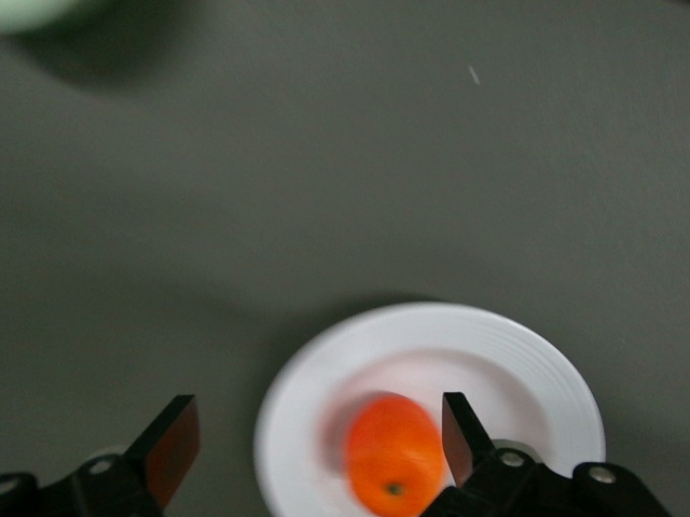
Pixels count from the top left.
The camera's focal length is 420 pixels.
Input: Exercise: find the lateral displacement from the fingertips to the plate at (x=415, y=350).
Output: right 52 mm
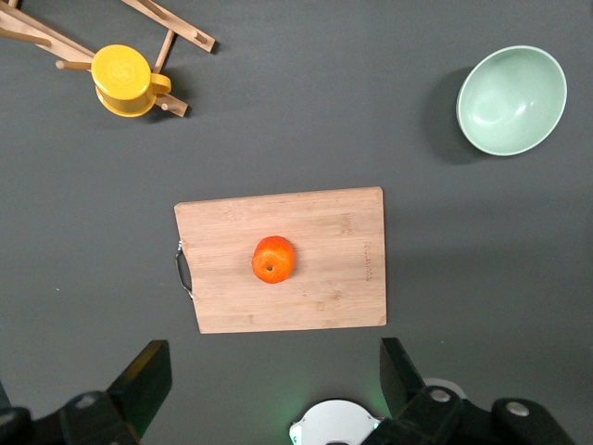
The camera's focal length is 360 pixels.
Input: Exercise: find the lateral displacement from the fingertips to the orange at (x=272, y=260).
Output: left 29 mm
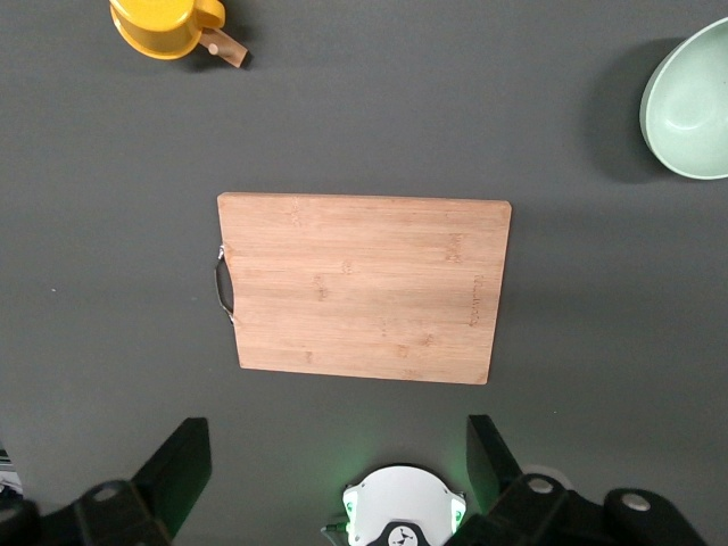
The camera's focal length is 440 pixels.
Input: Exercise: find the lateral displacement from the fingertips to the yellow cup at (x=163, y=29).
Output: left 158 mm
